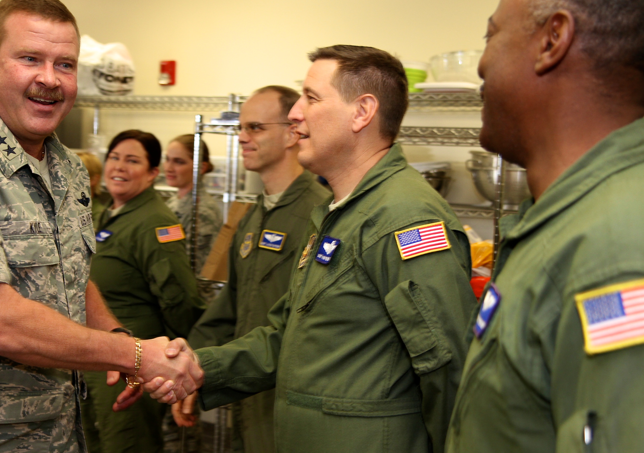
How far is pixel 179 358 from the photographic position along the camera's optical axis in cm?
171

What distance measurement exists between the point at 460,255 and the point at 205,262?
7.20 feet

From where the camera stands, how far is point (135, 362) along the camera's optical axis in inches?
63.9

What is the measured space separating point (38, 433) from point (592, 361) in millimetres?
1338

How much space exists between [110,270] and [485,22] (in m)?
2.69

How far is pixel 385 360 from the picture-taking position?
1.44m

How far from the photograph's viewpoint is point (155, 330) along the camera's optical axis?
9.52 ft

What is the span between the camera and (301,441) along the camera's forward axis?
1.49 m

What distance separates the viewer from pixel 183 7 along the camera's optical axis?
193 inches

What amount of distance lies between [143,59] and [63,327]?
13.6 feet

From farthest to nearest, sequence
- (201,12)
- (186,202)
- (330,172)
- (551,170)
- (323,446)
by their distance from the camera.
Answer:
(201,12)
(186,202)
(330,172)
(323,446)
(551,170)

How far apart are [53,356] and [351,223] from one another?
79 centimetres

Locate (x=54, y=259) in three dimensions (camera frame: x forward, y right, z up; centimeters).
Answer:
(150, -68, -8)

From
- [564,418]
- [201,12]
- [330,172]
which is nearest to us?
[564,418]

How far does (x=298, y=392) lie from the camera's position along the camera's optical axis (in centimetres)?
150

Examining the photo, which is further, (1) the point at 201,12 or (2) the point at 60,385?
(1) the point at 201,12

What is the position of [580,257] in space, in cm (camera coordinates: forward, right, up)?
(71, 31, -4)

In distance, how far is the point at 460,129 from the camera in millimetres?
3264

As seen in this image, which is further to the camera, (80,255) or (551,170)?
(80,255)

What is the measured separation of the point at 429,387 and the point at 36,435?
97 cm

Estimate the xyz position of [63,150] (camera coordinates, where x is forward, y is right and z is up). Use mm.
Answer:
(1723, -756, 223)

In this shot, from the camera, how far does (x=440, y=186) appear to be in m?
3.44

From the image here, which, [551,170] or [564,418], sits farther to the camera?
[551,170]
